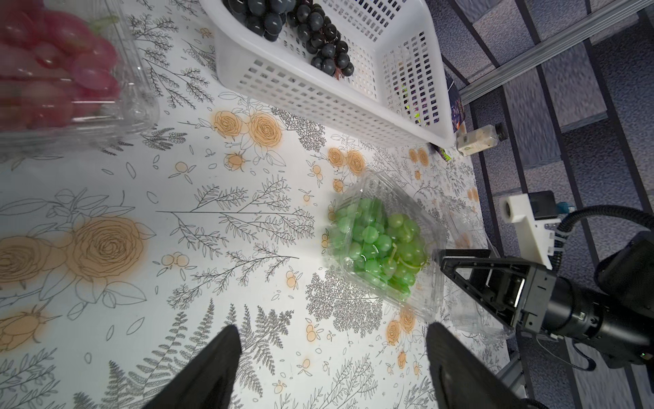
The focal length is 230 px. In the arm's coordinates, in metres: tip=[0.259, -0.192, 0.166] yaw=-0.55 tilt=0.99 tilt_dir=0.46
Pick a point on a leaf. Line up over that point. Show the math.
Leaf: pixel (126, 291)
Spot straight below the gripper: (225, 307)
Offset right in the picture ≈ -0.071 m
Offset up in the picture ≈ 0.014 m
Picture right, in the arm's axes = (cos(yaw), sin(yaw)) = (cos(-0.55), sin(-0.55)) = (0.853, -0.523)
Picture up, in the arm's axes = (-sin(yaw), cos(yaw)) = (0.523, 0.853)
Move = offset right × picture right + offset up × picture up = -0.071 × (0.853, -0.523) + 0.014 × (0.523, 0.853) = (-0.053, 0.049) m
Target = tip + move = (0.259, -0.192) + (-0.053, 0.049) = (0.206, -0.143) m
Distance to move = √((-0.053)² + 0.049²) = 0.072 m
Lined up already (within 0.02 m)? 0.072 ≥ 0.02, so no
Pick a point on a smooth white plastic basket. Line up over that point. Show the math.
Smooth white plastic basket: pixel (391, 86)
Spot straight below the gripper: (225, 307)
Offset right in the picture ≈ 0.230 m
Offset up in the picture ≈ 0.335 m
Picture right, in the arm's axes = (cos(yaw), sin(yaw)) = (cos(-0.55), sin(-0.55)) = (0.853, -0.523)
Picture up, in the arm's axes = (-sin(yaw), cos(yaw)) = (0.523, 0.853)
Move = offset right × picture right + offset up × picture up = 0.230 × (0.853, -0.523) + 0.335 × (0.523, 0.853) = (0.371, 0.165) m
Target = tip + move = (0.259, -0.192) + (0.371, 0.165) = (0.630, -0.027) m
Distance to move = √(0.371² + 0.165²) = 0.406 m
Lined up already (within 0.02 m)? 0.406 ≥ 0.02, so no
